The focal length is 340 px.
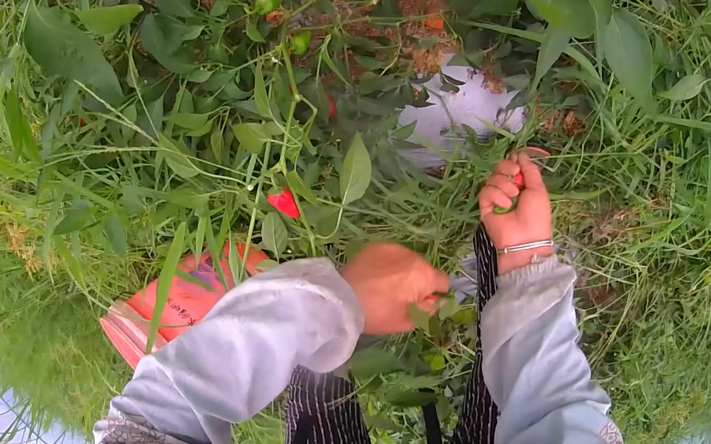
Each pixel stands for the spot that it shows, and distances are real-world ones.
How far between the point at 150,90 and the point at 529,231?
0.40 meters

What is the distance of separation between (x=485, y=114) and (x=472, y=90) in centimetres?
4.5

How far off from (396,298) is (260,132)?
17.4 centimetres

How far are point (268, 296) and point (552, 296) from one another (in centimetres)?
25.3

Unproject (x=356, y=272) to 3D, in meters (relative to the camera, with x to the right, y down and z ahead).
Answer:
(0.001, 0.041, 0.277)

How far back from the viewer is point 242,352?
228 mm

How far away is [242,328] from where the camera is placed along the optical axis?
23.1cm

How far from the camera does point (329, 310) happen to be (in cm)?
24.7

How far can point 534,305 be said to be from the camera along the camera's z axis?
0.887 ft

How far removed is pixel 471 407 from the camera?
40.1 cm

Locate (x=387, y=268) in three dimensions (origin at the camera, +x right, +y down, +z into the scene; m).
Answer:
(0.026, 0.038, 0.274)

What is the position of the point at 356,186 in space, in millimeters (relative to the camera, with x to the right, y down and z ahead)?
(1, -35, 327)

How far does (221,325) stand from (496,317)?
9.71 inches

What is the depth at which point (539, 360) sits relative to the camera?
0.26 metres

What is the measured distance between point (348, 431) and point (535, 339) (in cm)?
32.7

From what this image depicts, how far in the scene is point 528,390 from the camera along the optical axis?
25.5 centimetres

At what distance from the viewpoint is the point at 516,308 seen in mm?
280

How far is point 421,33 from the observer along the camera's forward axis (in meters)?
0.45
